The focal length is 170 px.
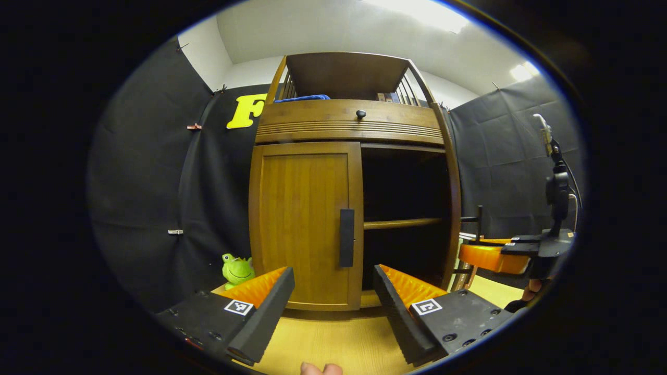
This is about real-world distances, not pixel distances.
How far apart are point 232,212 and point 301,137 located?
2.273ft

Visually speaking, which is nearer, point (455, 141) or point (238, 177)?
point (238, 177)

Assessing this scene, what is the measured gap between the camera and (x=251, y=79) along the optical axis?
37.29 inches

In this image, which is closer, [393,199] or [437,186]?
[437,186]

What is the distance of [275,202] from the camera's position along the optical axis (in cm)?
37.7

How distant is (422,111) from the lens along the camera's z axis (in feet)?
1.293

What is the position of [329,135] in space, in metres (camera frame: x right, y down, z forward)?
(-0.006, -0.150, 0.388)

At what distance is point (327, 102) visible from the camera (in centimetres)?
40.9

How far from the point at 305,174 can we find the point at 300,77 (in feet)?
2.253

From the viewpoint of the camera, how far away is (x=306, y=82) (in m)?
0.707

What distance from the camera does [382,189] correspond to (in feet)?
2.360

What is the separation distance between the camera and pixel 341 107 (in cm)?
40.5

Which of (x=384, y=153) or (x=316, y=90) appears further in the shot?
(x=316, y=90)

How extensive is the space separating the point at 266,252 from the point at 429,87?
78.9 cm

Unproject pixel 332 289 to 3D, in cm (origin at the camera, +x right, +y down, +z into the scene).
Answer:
(0.2, 29.2, 36.0)

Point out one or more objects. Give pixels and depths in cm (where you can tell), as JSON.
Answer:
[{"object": "shoe cabinet", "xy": [354, 125], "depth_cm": 39.3}, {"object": "pale wood-grain counter", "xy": [338, 338]}]

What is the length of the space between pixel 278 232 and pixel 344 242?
15.9 centimetres

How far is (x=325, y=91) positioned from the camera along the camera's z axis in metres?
0.795
